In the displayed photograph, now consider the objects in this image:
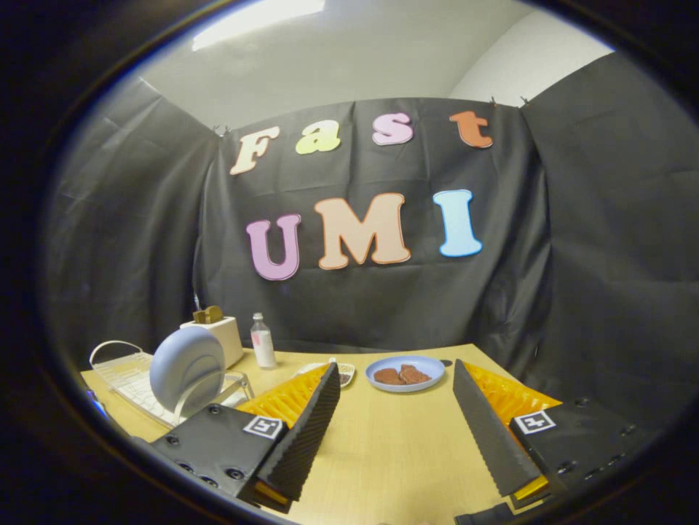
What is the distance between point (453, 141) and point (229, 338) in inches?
49.29

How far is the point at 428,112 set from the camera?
3.031 feet

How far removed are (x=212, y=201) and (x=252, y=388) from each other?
101.7cm

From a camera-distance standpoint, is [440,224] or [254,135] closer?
[440,224]

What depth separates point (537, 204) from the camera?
2.332ft

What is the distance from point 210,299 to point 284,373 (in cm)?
69.2

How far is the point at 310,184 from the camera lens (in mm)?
1005

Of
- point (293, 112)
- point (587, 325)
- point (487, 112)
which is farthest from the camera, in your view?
point (293, 112)

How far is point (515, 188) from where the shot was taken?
2.424ft

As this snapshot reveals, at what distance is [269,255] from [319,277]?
0.871ft

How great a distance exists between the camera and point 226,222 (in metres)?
1.06

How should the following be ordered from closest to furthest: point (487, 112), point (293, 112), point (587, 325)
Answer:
point (587, 325) < point (487, 112) < point (293, 112)

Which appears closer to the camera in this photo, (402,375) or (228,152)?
(402,375)

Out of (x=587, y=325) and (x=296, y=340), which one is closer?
(x=587, y=325)

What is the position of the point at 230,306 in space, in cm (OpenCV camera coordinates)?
(-58.8, 22.9, 103.6)

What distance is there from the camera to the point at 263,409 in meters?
0.09

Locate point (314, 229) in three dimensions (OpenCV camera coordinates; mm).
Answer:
(-151, -157, 982)

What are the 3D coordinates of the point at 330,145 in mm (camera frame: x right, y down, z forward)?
(-118, -633, 1012)

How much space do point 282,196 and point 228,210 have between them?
313 millimetres

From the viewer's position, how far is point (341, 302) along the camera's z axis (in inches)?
37.19

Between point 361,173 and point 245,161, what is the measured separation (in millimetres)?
666

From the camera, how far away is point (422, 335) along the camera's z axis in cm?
82.1

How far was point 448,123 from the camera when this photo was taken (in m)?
0.89
